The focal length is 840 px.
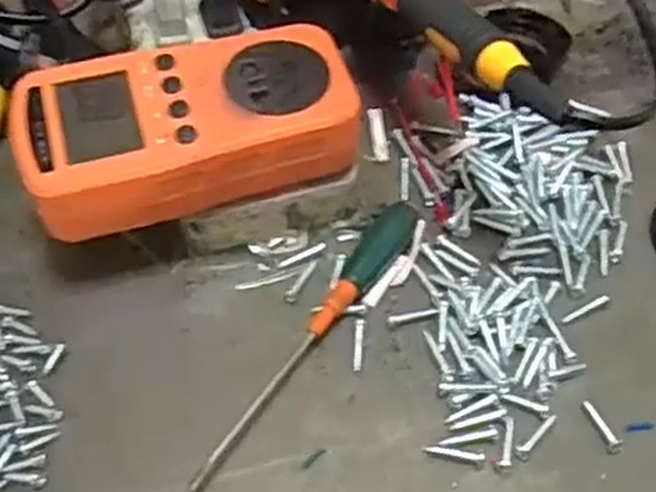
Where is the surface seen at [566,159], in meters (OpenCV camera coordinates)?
(0.111, -0.041, 0.387)

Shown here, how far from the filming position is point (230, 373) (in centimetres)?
33.2

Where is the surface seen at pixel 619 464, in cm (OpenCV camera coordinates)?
(10.9, 8.2, 30.8)

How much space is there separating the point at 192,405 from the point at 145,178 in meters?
0.088

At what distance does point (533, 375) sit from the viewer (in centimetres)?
32.6

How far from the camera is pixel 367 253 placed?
34.8 cm

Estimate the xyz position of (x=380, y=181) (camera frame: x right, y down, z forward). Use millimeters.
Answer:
(24, -30, 389)

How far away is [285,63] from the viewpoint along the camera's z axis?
13.26 inches

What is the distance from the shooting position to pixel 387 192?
38.4cm

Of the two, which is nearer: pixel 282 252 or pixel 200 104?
pixel 200 104

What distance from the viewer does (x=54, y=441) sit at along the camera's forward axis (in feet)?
1.027

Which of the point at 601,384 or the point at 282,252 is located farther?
the point at 282,252

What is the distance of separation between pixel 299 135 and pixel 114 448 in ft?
0.443

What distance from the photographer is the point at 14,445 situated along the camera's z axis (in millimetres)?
310

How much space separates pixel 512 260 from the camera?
14.15 inches

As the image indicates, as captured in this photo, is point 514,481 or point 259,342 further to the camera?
point 259,342

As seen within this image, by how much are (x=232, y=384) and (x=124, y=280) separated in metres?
0.068

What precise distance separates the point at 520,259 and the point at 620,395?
0.236ft

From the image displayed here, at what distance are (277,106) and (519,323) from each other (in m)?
0.130

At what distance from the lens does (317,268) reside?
358 millimetres

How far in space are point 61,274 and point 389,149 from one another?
6.17 inches
